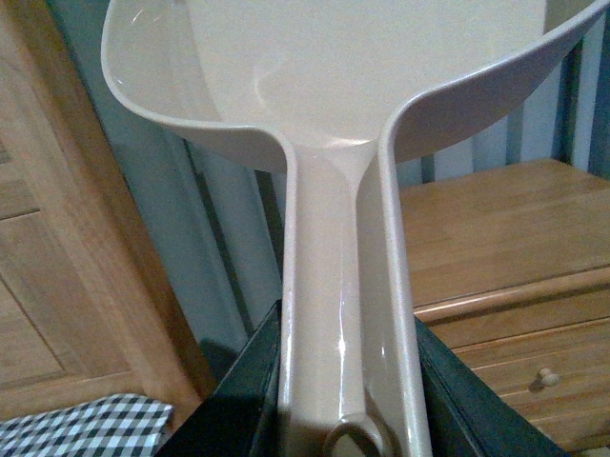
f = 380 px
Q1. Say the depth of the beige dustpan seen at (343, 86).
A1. 18.1 centimetres

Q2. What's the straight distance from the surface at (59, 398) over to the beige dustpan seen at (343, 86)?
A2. 53.1 centimetres

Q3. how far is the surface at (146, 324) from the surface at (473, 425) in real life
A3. 42.6 centimetres

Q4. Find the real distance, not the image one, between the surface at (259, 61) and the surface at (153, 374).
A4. 40.1 centimetres

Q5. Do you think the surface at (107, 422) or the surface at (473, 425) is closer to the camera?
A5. the surface at (473, 425)

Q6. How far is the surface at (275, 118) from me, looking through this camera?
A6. 18.7 centimetres

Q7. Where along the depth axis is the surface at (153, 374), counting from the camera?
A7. 45.8 centimetres

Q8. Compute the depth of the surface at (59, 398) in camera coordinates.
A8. 48.3 centimetres

